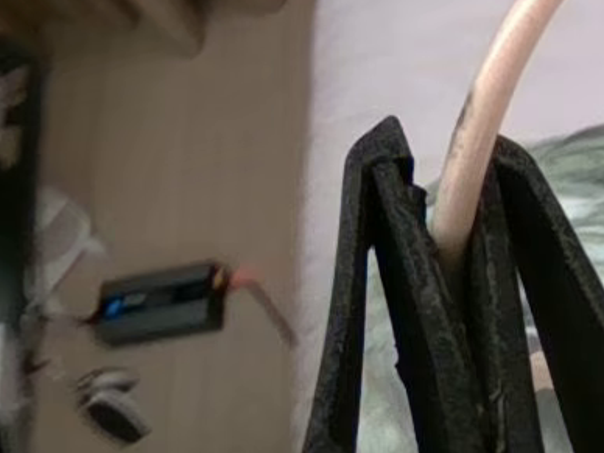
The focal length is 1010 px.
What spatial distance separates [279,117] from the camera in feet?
5.812

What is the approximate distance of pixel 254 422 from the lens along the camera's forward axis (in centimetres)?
151.1

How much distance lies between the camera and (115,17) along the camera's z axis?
198.4 centimetres

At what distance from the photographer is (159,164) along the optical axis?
1824mm

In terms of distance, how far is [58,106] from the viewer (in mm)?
1995

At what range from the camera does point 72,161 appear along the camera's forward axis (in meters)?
1.912

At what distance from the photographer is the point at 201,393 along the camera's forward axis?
1567mm
